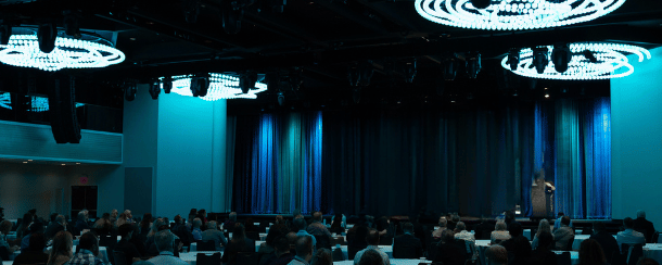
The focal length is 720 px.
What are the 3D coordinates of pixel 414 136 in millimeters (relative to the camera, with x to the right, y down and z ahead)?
(2907, 136, 24892)

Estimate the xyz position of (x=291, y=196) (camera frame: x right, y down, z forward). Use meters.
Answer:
(-1.46, 2.37, 26.63)

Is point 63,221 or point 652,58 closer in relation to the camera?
point 63,221

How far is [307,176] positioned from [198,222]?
12.6 m

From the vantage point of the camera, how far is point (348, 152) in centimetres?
2588

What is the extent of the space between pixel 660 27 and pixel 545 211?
7.86 metres

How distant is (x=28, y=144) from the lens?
22.5 meters

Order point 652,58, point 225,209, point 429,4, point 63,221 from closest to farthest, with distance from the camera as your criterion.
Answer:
point 429,4 → point 63,221 → point 652,58 → point 225,209

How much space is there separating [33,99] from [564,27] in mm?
17238

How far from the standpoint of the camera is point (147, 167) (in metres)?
23.5

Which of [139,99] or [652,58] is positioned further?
[139,99]

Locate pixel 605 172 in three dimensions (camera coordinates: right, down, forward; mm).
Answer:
(8296, 1195, 21244)

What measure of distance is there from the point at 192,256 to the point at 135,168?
46.0 feet

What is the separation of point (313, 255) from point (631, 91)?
14350 millimetres

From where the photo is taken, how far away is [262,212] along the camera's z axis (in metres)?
27.1

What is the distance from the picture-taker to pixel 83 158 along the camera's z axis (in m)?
23.5

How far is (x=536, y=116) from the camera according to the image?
2277cm

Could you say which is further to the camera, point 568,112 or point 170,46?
point 568,112

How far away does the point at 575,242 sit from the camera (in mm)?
14081

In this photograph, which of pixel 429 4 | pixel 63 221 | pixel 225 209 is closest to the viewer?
pixel 429 4

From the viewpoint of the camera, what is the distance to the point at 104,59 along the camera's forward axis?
14.9 metres

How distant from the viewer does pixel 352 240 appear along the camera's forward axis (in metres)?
12.1

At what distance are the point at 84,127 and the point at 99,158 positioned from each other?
111 cm
